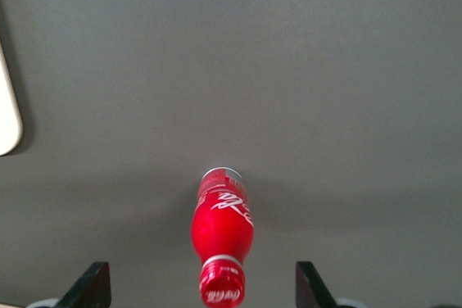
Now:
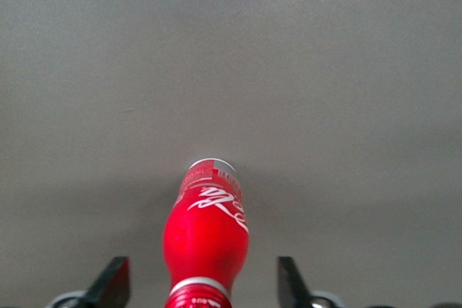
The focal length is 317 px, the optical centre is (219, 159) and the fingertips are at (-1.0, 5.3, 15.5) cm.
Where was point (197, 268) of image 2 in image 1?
[220, 249]
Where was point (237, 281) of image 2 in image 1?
[247, 260]
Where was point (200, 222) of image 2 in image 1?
[220, 219]
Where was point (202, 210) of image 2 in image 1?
[221, 210]
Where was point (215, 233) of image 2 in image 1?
[231, 226]
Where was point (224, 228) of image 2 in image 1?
[237, 224]
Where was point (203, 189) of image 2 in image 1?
[220, 194]
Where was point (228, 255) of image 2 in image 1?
[240, 242]
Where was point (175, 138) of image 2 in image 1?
[194, 149]
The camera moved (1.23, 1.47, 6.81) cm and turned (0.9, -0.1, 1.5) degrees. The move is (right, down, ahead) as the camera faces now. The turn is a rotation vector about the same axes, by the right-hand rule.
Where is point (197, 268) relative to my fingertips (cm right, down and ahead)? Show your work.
Same point in image 1: (220, 249)
Lens distortion: small
Without the rotation = (220, 249) rotated by (-0.9, 0.1, -1.5) degrees = (223, 254)
Disparity in x = 223 - 197 = 26 px
Pixels from centre = 223 - 219 = 4 px
Depth = (focal length * move right - pixels from centre * move ahead) / disparity = (317 * 1.23 - 4 * 6.81) / 26 = (389.91 - 27.24) / 26 = 362.67 / 26 = 13.9 cm
Right of the camera = (x - centre x) * depth / focal length = (197 - 219) * 13.9 / 317 = -1.0 cm
Down from the camera = (y - centre y) * depth / focal length = (268 - 159) * 13.9 / 317 = 4.8 cm
Offset = (right, down, depth) - fingertips = (-1.0, 4.8, 13.9) - (-1.0, 5.3, 15.5) = (0.0, -0.5, -1.6) cm
If I closed now, would that point be between the fingertips? yes
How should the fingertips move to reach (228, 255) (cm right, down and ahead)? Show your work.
Same point in image 1: (240, 242)
Lens distortion: small
Without the rotation = (240, 242) rotated by (-0.9, 0.1, -1.5) degrees = (243, 247)
Disparity in x = 243 - 228 = 15 px
Pixels from centre = 243 - 219 = 24 px
Depth = (focal length * move right - pixels from centre * move ahead) / disparity = (317 * 1.23 - 24 * 6.81) / 15 = (389.91 - 163.44) / 15 = 226.47 / 15 = 15.1 cm
Right of the camera = (x - centre x) * depth / focal length = (228 - 219) * 15.1 / 317 = 0.4 cm
Down from the camera = (y - centre y) * depth / focal length = (255 - 159) * 15.1 / 317 = 4.6 cm
Offset = (right, down, depth) - fingertips = (0.4, 4.6, 15.1) - (-1.0, 5.3, 15.5) = (1.4, -0.7, -0.4) cm
If I closed now, would that point be between the fingertips? yes
